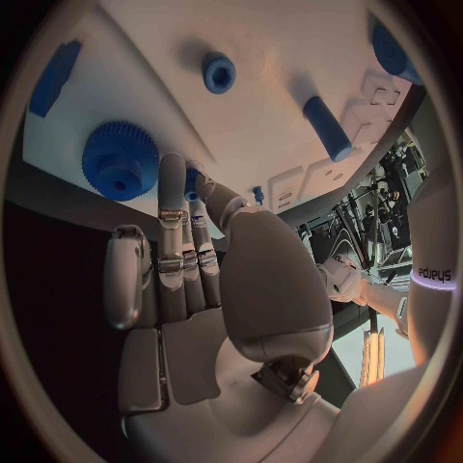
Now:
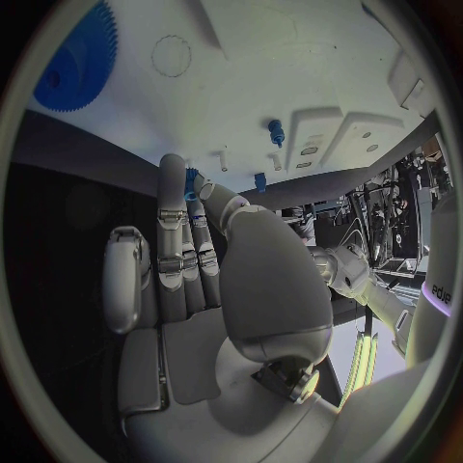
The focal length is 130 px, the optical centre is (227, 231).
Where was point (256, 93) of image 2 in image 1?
[242, 178]
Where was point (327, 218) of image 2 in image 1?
[322, 232]
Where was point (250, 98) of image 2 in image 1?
[238, 181]
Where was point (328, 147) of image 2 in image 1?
[300, 189]
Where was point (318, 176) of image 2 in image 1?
[300, 205]
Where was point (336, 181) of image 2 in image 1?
[318, 204]
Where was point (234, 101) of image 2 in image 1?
[229, 184]
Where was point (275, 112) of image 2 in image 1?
[256, 183]
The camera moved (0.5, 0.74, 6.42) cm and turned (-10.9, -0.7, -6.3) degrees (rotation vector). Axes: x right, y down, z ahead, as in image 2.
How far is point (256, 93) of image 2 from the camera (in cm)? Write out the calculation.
In image 1: (242, 178)
Lens distortion: too large to triangulate
Depth by eye ≈ 7.7 cm
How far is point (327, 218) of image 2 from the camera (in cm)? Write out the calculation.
In image 1: (322, 232)
Lens distortion: too large to triangulate
Depth by eye ≈ 122.1 cm
